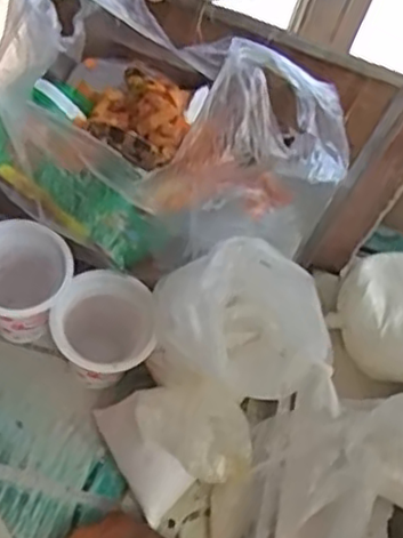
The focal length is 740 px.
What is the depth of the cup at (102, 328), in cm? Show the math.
Opposite edges: (102, 269), (102, 388)
Actual span ≈ 8.3 cm
Apparent span = 388 - 269 = 119 px
Distance = focal length * actual span / apparent span = 740 * 8.3 / 119 = 51.6 cm
